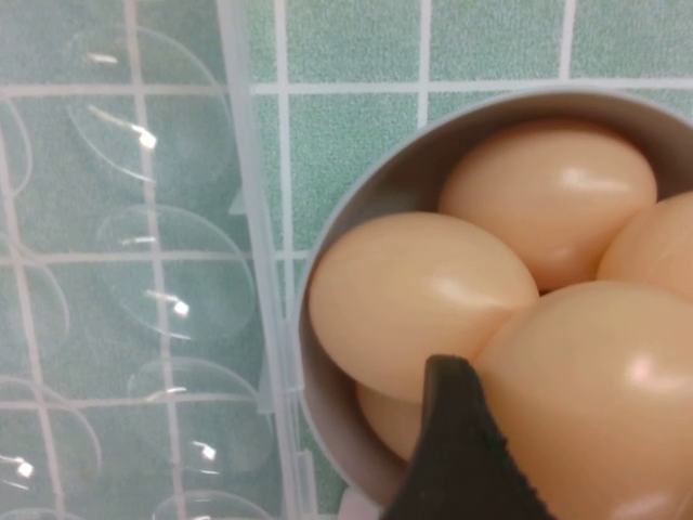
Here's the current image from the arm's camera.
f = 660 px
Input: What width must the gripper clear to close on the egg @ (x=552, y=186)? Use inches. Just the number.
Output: 1.5
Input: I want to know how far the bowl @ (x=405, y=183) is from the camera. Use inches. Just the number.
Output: 7.2
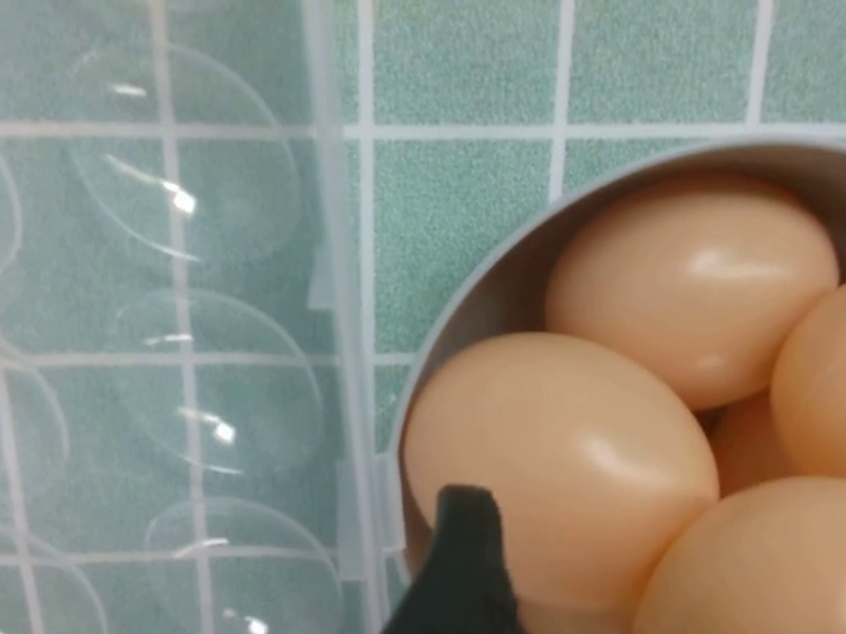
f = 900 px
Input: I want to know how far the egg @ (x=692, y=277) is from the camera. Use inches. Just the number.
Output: 6.0
